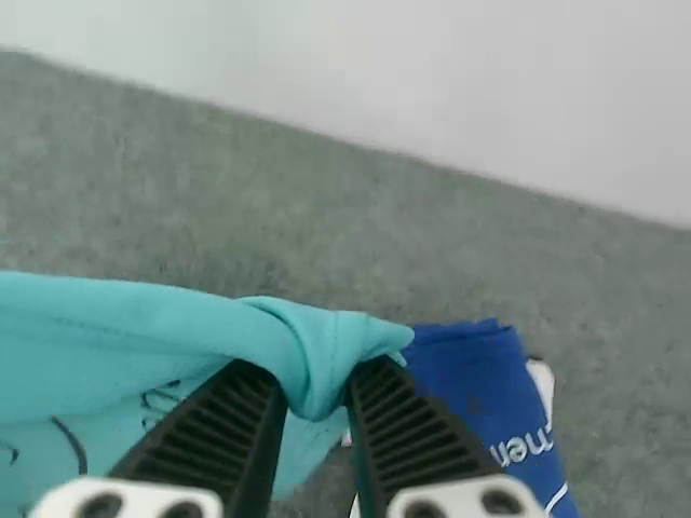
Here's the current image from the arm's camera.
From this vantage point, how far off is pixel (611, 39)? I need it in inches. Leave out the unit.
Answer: 16.5
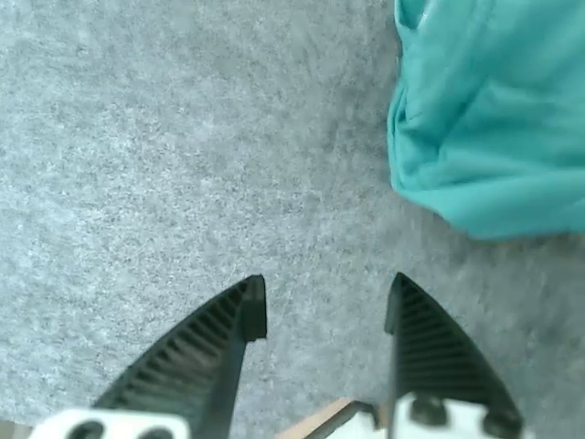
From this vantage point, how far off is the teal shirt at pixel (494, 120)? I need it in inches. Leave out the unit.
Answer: 7.7
